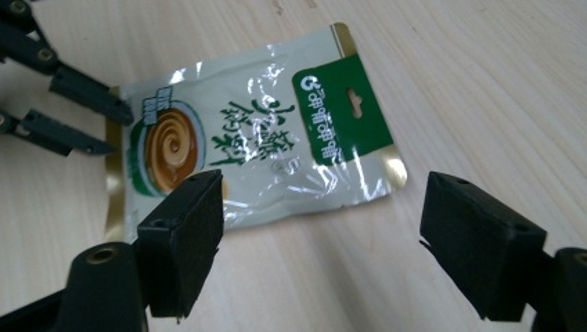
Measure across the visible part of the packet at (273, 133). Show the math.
Real span ≈ 17.2 cm
Opposite edges: (123, 176), (376, 105)
Span in the image = √((376 − 123)² + (176 − 105)²) = 263 px
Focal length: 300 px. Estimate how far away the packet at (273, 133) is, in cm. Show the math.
Depth = focal length × real span / span in the image = 300 × 17.2 / 263 = 19.6 cm
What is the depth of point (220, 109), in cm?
20.2
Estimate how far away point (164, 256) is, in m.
0.064
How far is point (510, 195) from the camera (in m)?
0.179
